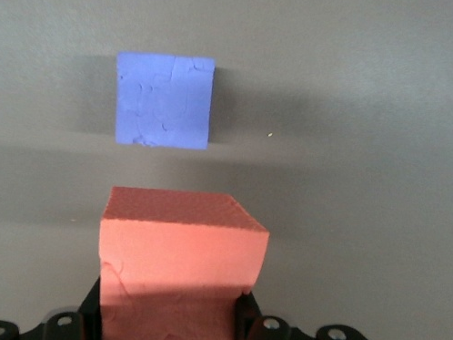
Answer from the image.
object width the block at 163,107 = 6 cm
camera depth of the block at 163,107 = 23 cm
